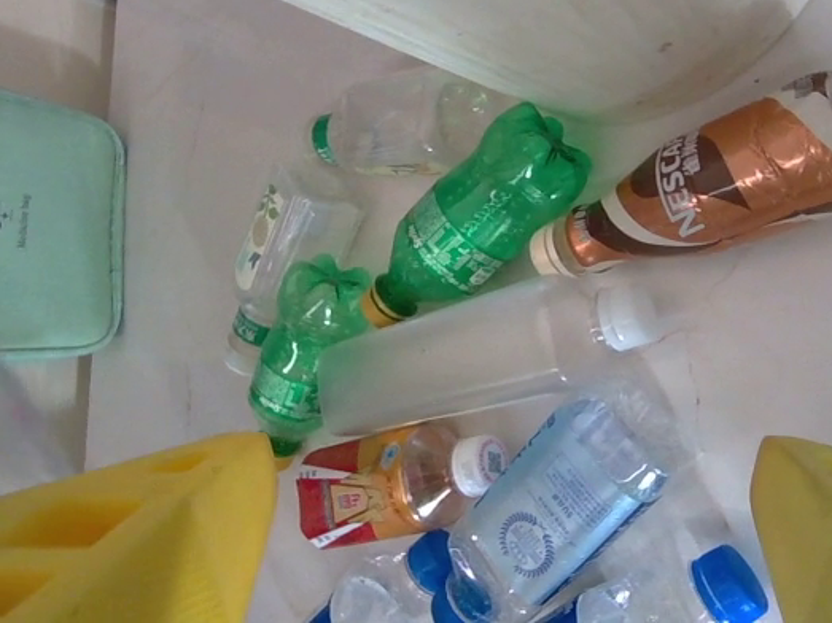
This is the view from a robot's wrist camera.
Prompt: Which way should a wrist camera swing, left or right, to re-center its view from the white cap at pixel [630, 321] to the green bottle at pixel [320, 296]?
Response: left

Prompt: If the green bottle at pixel [320, 296] stays put and the white cap at pixel [630, 321] is nudged sideways toward it, is the white cap at pixel [630, 321] nudged left or right?
Response: left

